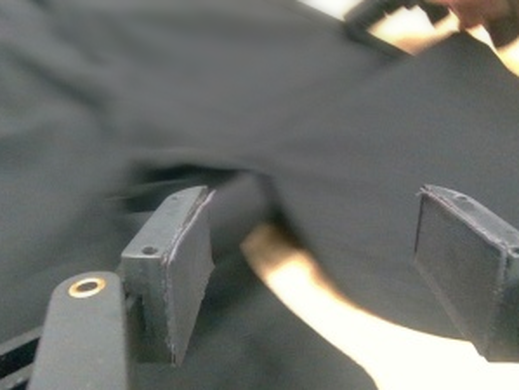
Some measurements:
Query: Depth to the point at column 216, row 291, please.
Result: 18.9 centimetres.
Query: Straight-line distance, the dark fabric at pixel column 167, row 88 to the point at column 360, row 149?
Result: 14.8 centimetres.
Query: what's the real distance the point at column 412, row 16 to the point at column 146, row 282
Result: 42.9 centimetres.
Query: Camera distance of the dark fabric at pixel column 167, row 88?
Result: 27.9 centimetres.
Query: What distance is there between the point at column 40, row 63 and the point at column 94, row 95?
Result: 4.8 centimetres.
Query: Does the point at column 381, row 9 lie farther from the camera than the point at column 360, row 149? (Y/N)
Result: Y.
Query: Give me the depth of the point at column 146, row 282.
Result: 6.9 centimetres.
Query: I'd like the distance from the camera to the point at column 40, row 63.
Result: 26.7 centimetres.
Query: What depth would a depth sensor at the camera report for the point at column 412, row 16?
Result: 39.5 centimetres.
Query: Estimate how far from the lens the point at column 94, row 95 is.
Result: 26.0 centimetres.
